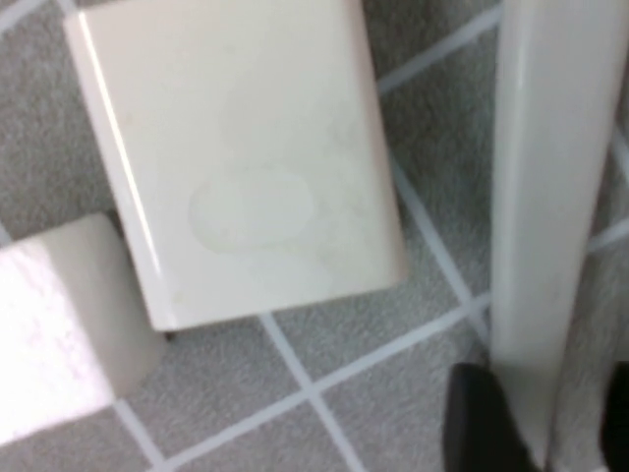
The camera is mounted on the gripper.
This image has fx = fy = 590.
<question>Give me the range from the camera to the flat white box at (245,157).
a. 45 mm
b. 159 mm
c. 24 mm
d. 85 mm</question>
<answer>d. 85 mm</answer>
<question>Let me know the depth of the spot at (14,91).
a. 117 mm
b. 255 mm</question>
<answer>a. 117 mm</answer>
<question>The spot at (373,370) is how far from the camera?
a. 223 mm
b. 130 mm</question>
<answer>b. 130 mm</answer>
